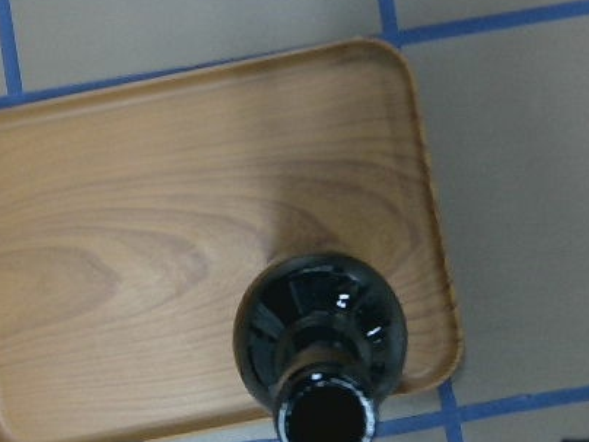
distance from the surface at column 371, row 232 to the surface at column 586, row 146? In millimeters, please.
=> 149 mm
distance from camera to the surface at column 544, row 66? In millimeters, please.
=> 429 mm
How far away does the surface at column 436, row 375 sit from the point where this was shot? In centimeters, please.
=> 43.2 cm
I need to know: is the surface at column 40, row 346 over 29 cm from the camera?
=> yes
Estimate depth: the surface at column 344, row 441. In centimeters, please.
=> 21.4 cm
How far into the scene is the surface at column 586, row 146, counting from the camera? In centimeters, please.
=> 43.0 cm
